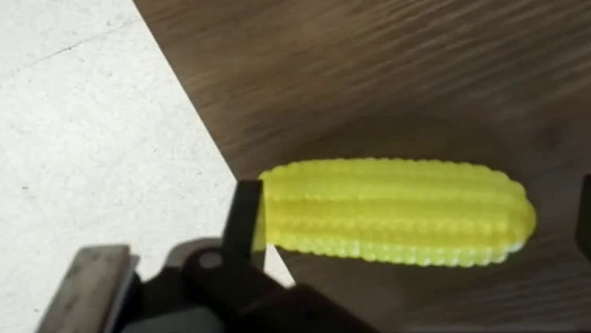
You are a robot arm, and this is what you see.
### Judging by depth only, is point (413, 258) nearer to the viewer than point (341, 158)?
Yes.

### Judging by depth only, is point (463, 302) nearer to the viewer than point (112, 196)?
Yes.

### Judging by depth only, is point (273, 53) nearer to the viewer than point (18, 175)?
Yes.

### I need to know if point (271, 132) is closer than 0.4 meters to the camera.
Yes.

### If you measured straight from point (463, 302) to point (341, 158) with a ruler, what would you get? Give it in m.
0.071

